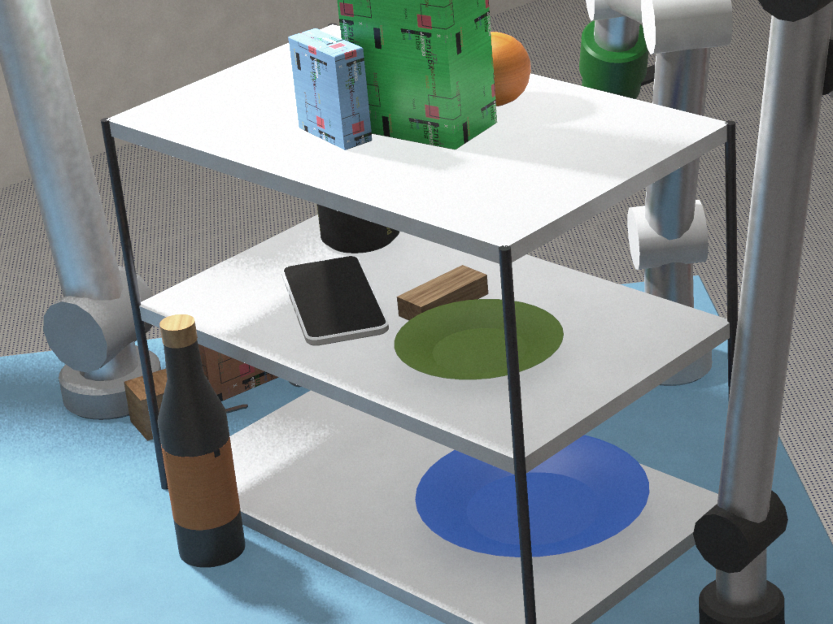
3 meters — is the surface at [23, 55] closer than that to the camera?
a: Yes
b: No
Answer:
a
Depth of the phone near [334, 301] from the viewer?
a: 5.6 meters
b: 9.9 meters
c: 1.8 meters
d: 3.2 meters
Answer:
c
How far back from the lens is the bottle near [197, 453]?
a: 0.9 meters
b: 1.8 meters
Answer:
b
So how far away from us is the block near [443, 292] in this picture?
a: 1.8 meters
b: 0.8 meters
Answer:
a
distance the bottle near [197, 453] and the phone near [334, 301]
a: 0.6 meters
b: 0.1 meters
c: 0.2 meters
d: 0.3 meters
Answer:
c
